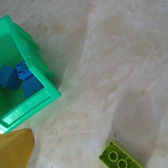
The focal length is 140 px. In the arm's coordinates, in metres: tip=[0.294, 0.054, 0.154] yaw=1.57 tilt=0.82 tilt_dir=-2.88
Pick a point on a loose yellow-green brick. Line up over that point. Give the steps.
Loose yellow-green brick: at (120, 158)
Spot straight below the gripper: (129, 133)
Gap right in the image ≈ -0.013 m
Gap up in the image ≈ -0.033 m
Image right, in the arm's axes = (cos(yaw), sin(yaw)) = (cos(1.57), sin(1.57)) = (0.001, 1.000)
Image up, in the arm's axes = (-sin(yaw), cos(yaw)) = (-1.000, 0.001)
Move = gap right × image right + gap up × image up = -0.013 × (0.001, 1.000) + (-0.033) × (-1.000, 0.001) = (0.033, -0.013) m
Target = tip + move = (0.294, 0.054) + (0.033, -0.013) = (0.327, 0.041) m
Distance to move = √(0.033² + (-0.013)²) = 0.035 m
Lined up already (within 0.02 m)? 0.035 ≥ 0.02, so no
